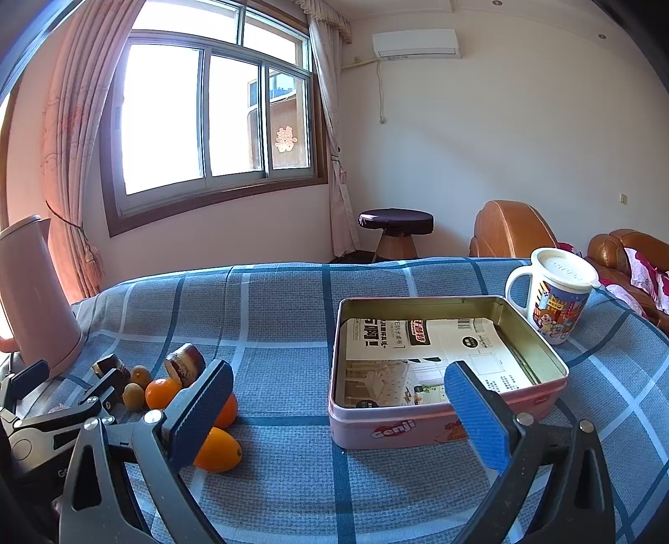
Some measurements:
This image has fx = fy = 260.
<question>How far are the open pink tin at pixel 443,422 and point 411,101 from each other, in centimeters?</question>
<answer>256.3 centimeters</answer>
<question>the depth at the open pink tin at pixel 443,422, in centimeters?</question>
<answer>14.6 centimeters</answer>
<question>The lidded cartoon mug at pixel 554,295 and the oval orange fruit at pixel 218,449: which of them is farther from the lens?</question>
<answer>the lidded cartoon mug</answer>
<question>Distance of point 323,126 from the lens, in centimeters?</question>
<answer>196.4 centimeters</answer>
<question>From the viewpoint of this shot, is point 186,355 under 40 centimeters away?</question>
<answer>yes</answer>
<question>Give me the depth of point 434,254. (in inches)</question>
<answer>94.1 inches</answer>
